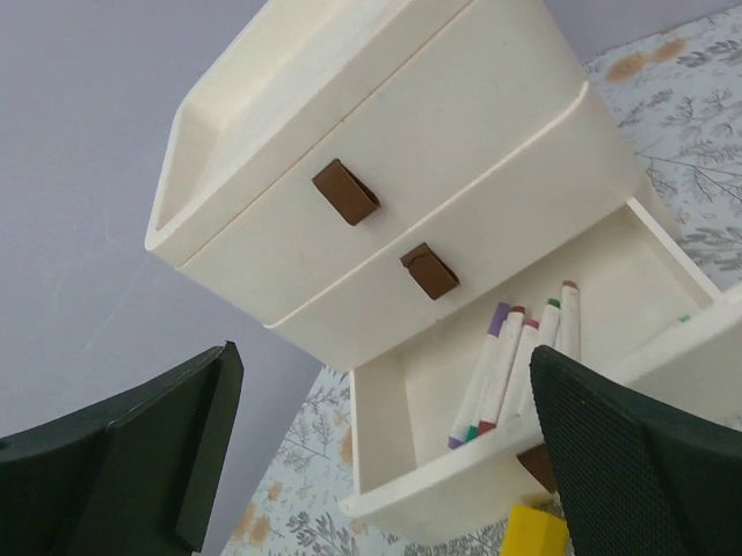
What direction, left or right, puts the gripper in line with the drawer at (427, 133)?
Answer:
Right.
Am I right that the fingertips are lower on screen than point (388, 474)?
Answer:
No.
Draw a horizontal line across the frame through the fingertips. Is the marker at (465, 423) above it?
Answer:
No.
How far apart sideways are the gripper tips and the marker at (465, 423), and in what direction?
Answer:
Right by 2.2 inches.
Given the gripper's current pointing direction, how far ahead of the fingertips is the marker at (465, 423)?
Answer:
Around 2.9 inches.
